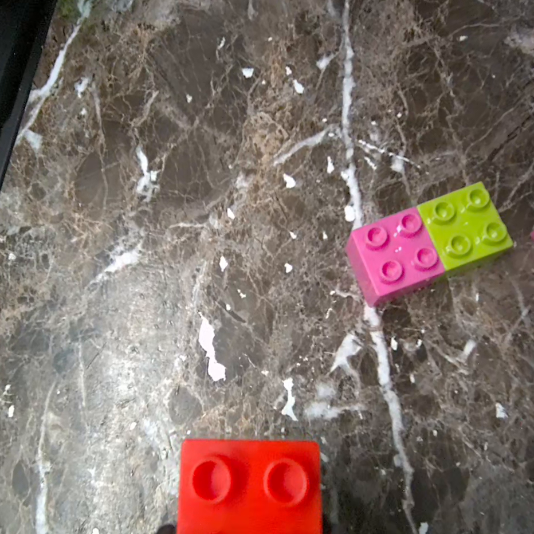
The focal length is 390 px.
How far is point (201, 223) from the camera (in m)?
0.206
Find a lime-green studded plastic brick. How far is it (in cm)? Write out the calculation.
Location: (461, 218)
Endpoints: (450, 193), (481, 261)
Span in the image = √((481 - 450)² + (261 - 193)²) = 75 px
True span ≈ 3.2 cm
Distance from the camera = focal length × true span / span in the image = 390 × 3.2 / 75 = 16.6 cm
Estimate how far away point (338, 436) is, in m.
0.178
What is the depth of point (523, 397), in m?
0.174
